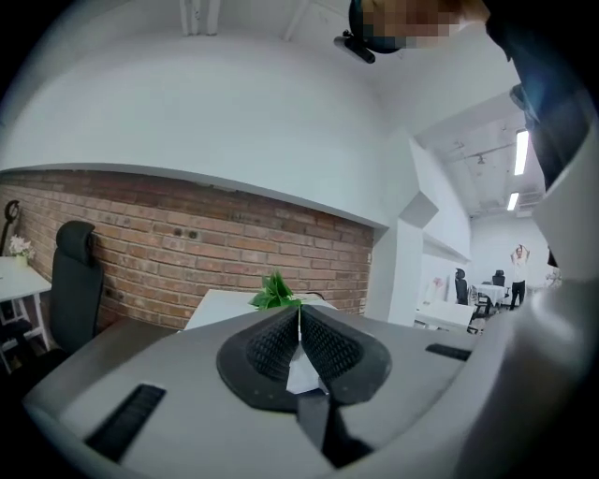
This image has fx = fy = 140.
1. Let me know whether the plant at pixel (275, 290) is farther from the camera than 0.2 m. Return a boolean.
true
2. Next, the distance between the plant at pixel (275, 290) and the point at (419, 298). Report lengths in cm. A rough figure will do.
174 cm
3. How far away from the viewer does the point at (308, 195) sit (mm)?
594 mm
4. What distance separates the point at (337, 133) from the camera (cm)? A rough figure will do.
70 cm
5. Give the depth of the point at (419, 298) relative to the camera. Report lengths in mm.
1217 mm
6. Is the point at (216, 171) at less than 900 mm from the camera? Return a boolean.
true
